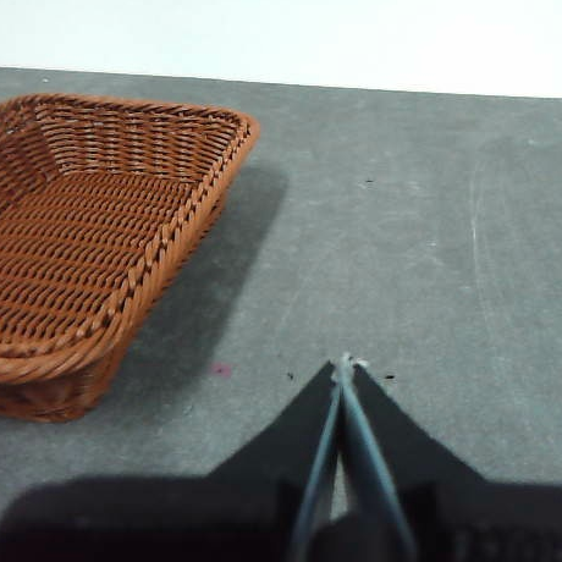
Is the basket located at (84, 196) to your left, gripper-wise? yes
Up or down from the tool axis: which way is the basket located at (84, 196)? Down.
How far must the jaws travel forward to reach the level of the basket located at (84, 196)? Approximately 27.6 centimetres.
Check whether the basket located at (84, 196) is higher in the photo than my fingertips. Yes.
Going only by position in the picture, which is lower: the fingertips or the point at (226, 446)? The point at (226, 446).
